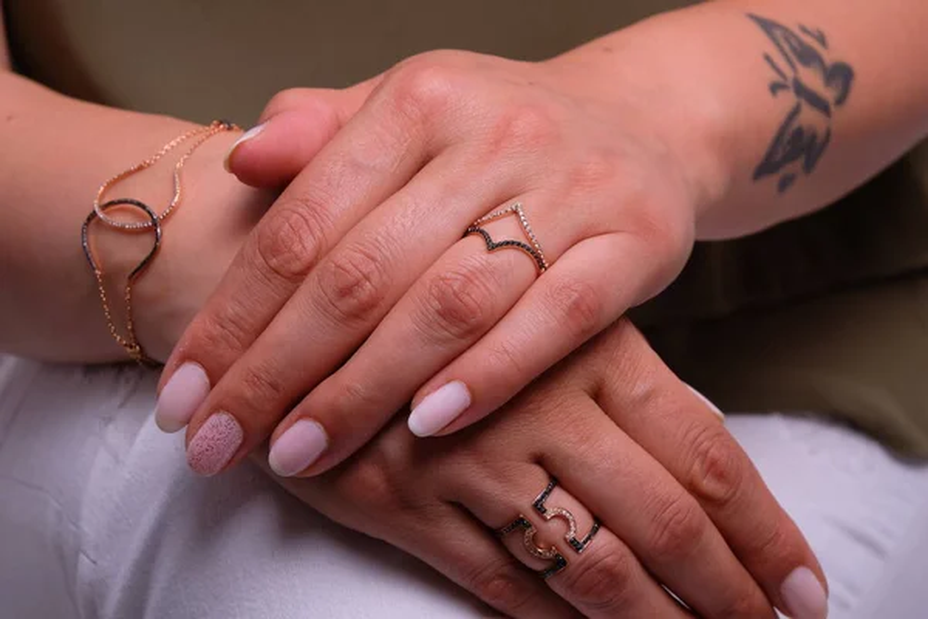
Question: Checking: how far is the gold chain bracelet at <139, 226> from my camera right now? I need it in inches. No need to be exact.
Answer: 13 in

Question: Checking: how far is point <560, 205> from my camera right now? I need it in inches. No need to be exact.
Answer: 12 in

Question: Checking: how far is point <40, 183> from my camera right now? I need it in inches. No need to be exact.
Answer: 13 in

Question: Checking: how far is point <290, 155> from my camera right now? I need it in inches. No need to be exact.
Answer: 12 in

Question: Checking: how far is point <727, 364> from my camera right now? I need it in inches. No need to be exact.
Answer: 16 in

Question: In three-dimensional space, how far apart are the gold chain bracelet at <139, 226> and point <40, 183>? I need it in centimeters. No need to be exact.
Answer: 3 cm

